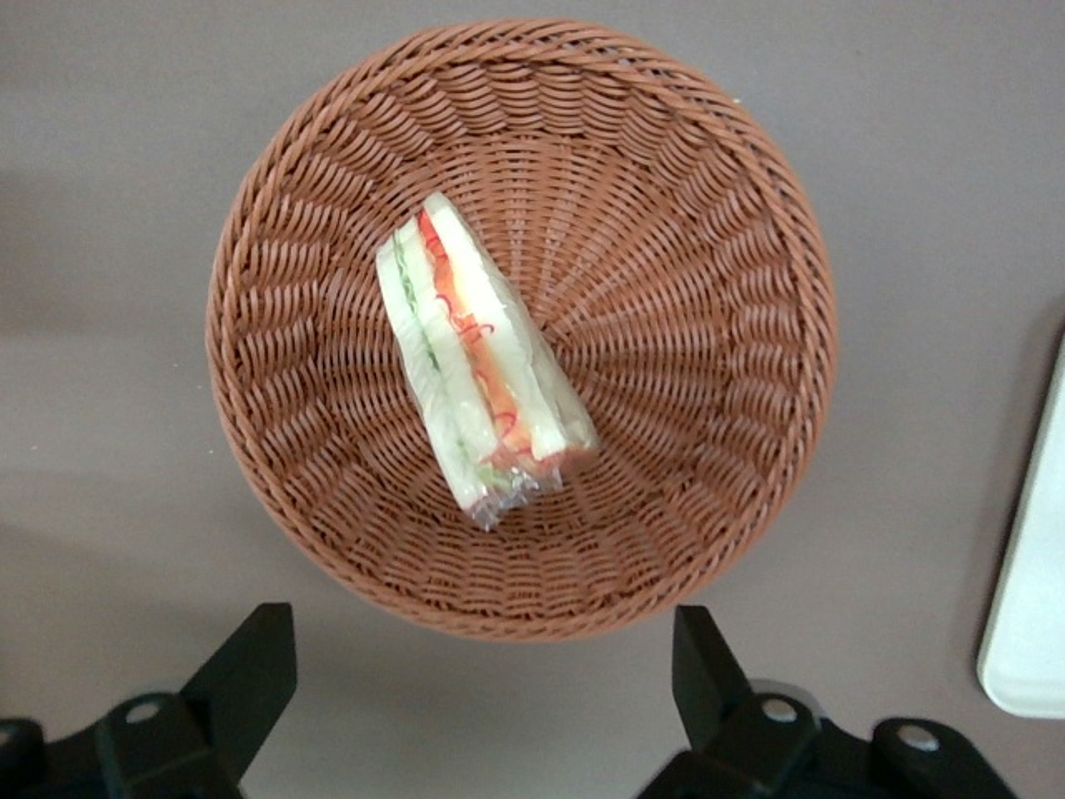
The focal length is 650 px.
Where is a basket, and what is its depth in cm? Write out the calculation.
Position in the image: (300, 182)
Edge pixels: (207, 331), (834, 331)
Apparent span = 834 - 207 = 627 px
True span ≈ 28.8 cm
Depth = focal length · true span / apparent span = 650 · 28.8 / 627 = 29.9 cm
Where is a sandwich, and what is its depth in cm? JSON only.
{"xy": [481, 370], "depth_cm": 25.0}
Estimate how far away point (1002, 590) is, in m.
0.379
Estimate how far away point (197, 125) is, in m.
0.326
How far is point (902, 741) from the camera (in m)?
0.094
